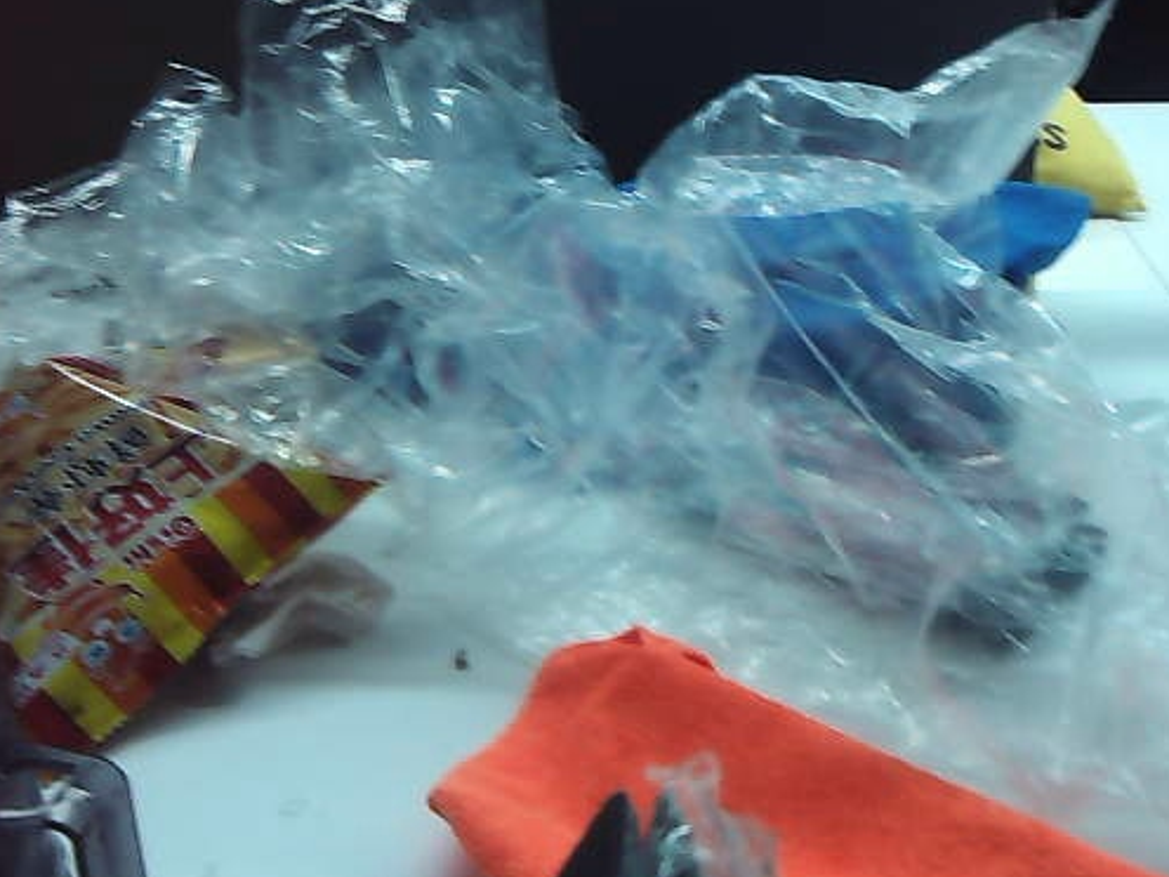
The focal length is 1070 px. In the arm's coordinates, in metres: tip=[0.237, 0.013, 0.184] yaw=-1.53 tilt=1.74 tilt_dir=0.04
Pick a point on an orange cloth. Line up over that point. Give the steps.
Orange cloth: at (847, 821)
Where the gripper would land: below the image
Error right in the image: about 0.030 m
Error up in the image: about 0.159 m
Image right, in the arm's axes = (cos(yaw), sin(yaw)) = (cos(-1.53), sin(-1.53)) = (0.041, -0.999)
Image up, in the arm's axes = (-sin(yaw), cos(yaw)) = (0.999, 0.041)
Move = error right * image right + error up * image up = 0.030 * (0.041, -0.999) + 0.159 * (0.999, 0.041) = (0.160, -0.023) m
New position = tip + move = (0.237, 0.013) + (0.160, -0.023) = (0.397, -0.010) m
Length of the move = sqrt(0.160^2 + (-0.023)^2) = 0.162 m
Already lined up (within 0.02 m)? 0.162 >= 0.02, so no
